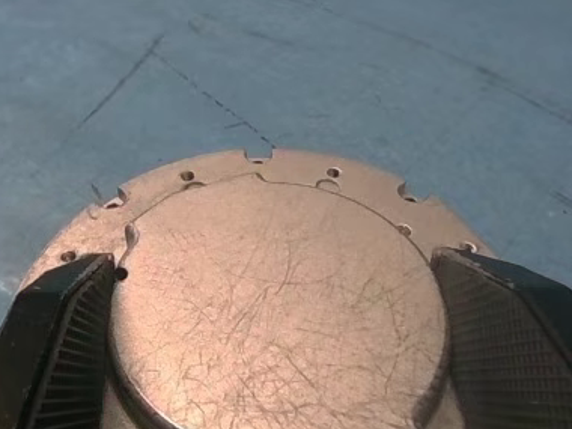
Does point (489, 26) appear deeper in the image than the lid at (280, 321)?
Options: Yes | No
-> Yes
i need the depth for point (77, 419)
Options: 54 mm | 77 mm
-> 77 mm
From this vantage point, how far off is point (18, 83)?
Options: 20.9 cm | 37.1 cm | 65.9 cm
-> 20.9 cm
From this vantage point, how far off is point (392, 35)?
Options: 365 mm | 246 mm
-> 246 mm
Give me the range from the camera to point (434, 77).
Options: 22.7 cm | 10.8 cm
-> 22.7 cm
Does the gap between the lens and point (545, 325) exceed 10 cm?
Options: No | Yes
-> No
